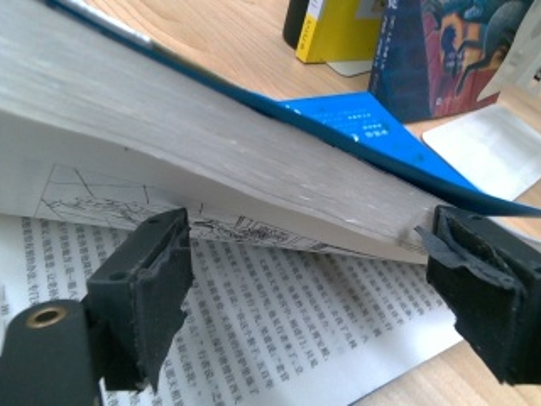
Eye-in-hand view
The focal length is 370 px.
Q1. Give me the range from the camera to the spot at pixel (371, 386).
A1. 16.4 centimeters

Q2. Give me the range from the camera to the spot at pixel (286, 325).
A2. 17.5 centimeters

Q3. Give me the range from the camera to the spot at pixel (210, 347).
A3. 16.1 centimeters

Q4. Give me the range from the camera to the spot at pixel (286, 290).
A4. 18.6 centimeters

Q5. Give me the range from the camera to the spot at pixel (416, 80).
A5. 28.2 centimeters

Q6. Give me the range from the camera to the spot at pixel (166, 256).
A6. 8.1 centimeters

